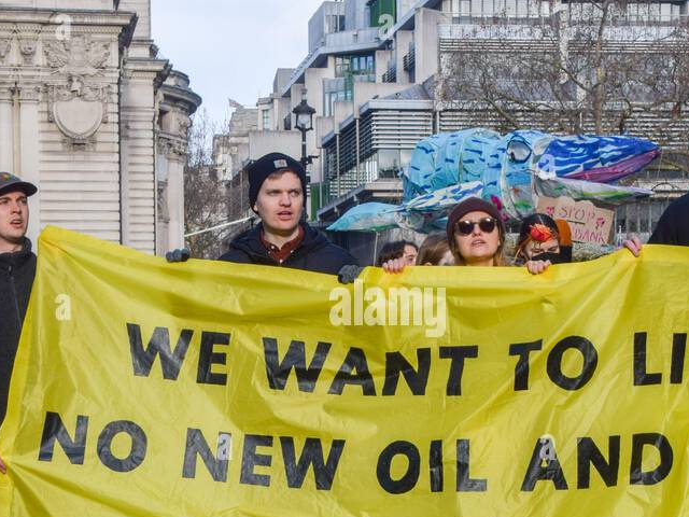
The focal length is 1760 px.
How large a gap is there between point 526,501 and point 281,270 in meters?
1.40

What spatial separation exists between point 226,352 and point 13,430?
0.92 m

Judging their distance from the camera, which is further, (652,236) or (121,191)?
(121,191)

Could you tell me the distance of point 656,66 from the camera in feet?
185

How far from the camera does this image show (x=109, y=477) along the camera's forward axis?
7084 millimetres

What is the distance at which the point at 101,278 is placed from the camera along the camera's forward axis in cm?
734

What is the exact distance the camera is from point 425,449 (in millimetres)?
7125

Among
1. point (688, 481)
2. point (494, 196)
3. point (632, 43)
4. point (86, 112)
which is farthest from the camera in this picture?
point (86, 112)

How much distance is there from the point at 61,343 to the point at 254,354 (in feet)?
2.60

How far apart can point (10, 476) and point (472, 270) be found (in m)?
2.08

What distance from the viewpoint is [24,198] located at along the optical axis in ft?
25.2

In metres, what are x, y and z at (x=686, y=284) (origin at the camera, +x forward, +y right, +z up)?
(7.29, 1.42, -0.11)

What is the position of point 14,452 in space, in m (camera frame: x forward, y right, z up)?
(7.11, -1.33, -0.79)

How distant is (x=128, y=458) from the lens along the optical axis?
23.3 ft

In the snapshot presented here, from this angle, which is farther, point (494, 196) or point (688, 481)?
point (494, 196)

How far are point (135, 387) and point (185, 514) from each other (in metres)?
0.57

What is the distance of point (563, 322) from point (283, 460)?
1284 millimetres

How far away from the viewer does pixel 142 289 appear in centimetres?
733

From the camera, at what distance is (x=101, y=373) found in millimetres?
7234

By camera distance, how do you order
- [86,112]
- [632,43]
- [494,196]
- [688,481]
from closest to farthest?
[688,481]
[494,196]
[632,43]
[86,112]

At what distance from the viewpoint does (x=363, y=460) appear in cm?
714

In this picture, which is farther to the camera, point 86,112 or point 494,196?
point 86,112

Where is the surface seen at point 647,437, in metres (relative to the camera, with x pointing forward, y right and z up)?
(7.10, 1.23, -0.73)
